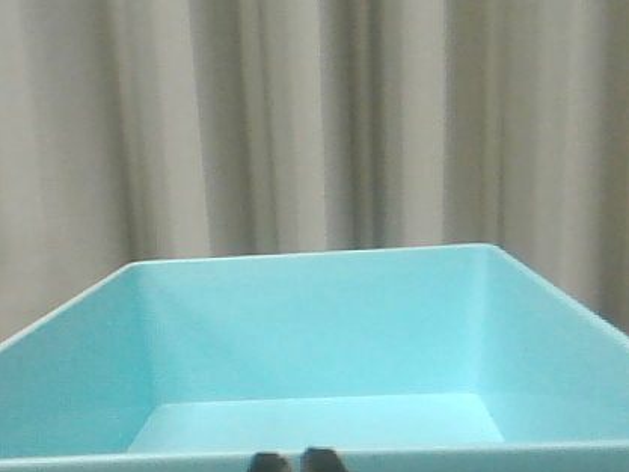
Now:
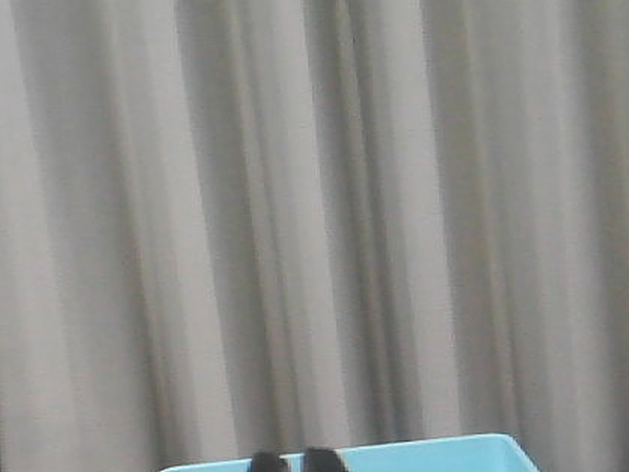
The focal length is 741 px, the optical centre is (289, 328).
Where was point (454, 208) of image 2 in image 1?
[458, 29]
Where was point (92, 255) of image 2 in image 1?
[67, 53]
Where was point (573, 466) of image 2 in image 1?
hidden
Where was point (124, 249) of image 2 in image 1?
[102, 52]
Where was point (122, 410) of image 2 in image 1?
[95, 227]
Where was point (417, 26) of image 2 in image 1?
out of view
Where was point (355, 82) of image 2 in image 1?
out of view
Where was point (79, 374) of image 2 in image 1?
[50, 184]
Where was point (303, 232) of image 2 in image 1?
[295, 46]
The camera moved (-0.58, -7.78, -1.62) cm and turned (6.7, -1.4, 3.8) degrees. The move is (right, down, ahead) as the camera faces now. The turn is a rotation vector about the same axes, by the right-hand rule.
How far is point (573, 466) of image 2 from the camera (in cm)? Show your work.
Match in image 1: hidden, so can't triangulate
Estimated depth ~ 69.5 cm
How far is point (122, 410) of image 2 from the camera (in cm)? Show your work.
Match in image 1: (95, 227)
Lens distortion: small
Without the rotation = (95, 227) rotated by (-6.7, 1.4, -3.8) degrees = (112, 327)
Shift in y = 327 - 410 = -83 px
Pixels from centre = 327 - 328 = -1 px
Depth = (focal length * move down - pixels from centre * move ahead) / shift = (741 * (-7.78) - (-1) * (-1.62)) / (-83) = (-5764.98 - 1.62) / (-83) = -5766.6 / (-83) = 69.5 cm
